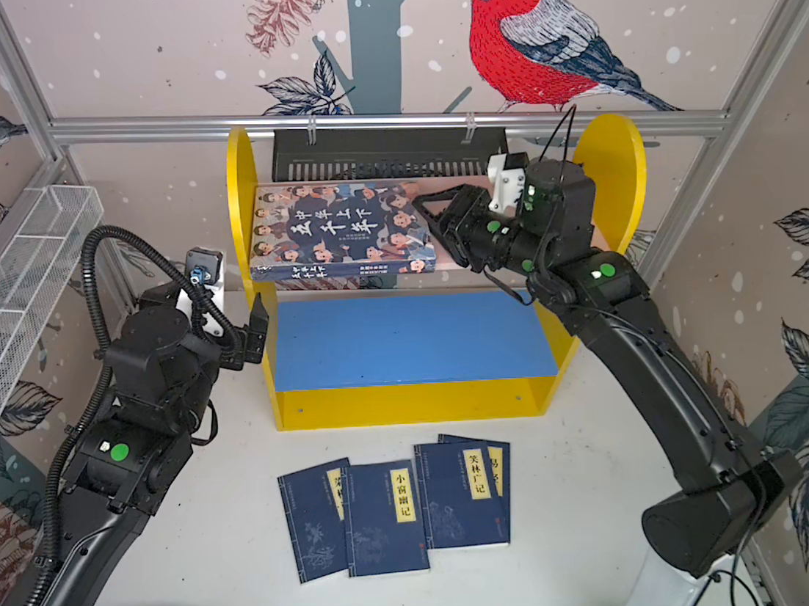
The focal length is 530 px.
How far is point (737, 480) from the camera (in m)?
0.447
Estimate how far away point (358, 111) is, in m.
0.951
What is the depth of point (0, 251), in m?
0.797
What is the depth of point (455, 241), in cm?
63.4
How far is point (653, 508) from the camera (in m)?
0.519
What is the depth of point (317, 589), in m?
0.820
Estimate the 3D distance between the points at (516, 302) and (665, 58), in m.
0.588
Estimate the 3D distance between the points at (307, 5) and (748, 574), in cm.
112.9
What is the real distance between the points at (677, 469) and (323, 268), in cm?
43.3
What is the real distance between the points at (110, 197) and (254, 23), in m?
0.452
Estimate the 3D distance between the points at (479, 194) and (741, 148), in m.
0.658
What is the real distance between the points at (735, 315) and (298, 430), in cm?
80.1
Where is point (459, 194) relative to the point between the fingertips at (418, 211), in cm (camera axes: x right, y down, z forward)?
3.9, -0.3, -7.6
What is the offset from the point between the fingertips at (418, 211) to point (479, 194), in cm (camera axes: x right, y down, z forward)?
5.9, 0.3, -9.6
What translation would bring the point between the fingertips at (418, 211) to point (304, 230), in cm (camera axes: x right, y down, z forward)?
-15.2, 2.5, -0.4
